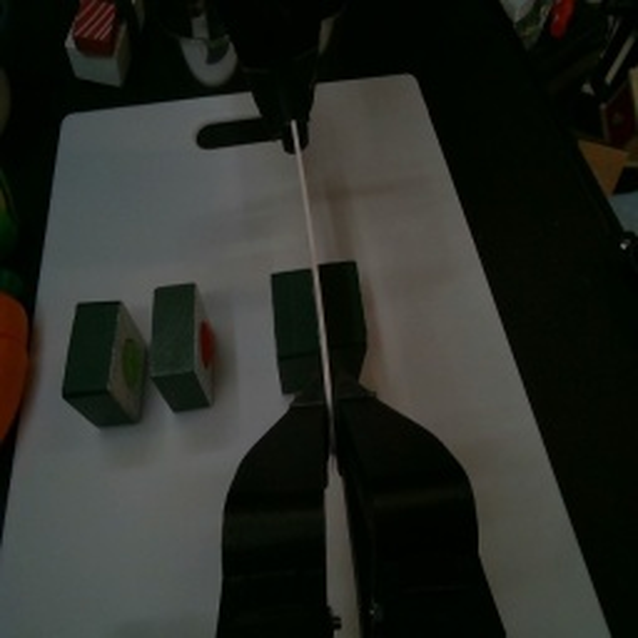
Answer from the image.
Going by depth from the camera, is the white cutting board located at 474,275 the nearer one relative to the spot at pixel 113,120? Write 1 for yes and 0 for no. -> 1
I need the actual distance from the spot at pixel 118,220 to the spot at pixel 571,330, not the on-screen one. (in metres) -> Roughly 0.293 meters in a straight line.
Point to a dark green sushi roll. -> 297,317
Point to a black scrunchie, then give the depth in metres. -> I don't see a black scrunchie.
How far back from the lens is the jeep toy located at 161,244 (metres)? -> I'd need a view that shows the jeep toy, and this one doesn't.
